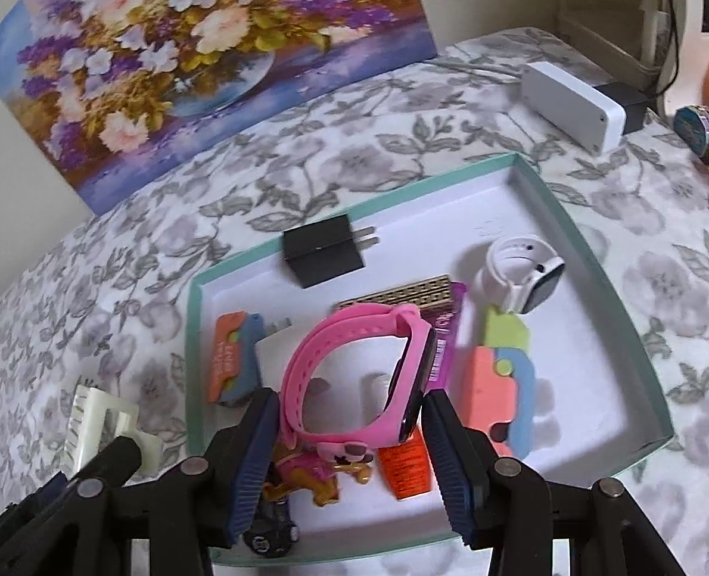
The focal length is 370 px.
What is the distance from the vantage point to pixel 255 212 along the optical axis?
35.6 centimetres

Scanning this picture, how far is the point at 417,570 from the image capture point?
16.5cm

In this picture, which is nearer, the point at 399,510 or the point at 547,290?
the point at 399,510

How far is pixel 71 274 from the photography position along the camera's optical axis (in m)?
0.46

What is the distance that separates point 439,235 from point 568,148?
0.16 m

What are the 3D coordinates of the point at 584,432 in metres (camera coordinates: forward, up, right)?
(0.173, -0.084, 0.137)

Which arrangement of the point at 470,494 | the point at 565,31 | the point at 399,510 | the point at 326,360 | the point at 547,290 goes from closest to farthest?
the point at 470,494 → the point at 399,510 → the point at 547,290 → the point at 326,360 → the point at 565,31

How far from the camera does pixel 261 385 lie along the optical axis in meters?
0.24

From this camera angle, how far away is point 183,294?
0.33 metres

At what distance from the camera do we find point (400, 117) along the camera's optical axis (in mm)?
353

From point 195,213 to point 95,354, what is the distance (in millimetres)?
205

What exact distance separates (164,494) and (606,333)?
0.791 feet

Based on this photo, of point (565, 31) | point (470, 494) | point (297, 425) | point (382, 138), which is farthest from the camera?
point (565, 31)

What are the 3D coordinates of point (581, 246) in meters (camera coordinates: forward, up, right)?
(0.207, 0.028, 0.149)

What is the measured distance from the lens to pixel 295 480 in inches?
7.23

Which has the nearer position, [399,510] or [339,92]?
[399,510]

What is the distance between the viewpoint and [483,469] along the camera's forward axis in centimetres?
7.4

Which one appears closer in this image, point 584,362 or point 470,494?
point 470,494

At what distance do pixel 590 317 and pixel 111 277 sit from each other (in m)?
0.51

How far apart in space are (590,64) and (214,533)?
546 millimetres

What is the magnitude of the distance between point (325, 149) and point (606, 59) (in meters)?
0.43

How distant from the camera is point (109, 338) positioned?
0.35 meters

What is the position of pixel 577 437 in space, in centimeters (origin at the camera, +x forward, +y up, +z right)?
(17.4, -8.7, 13.2)
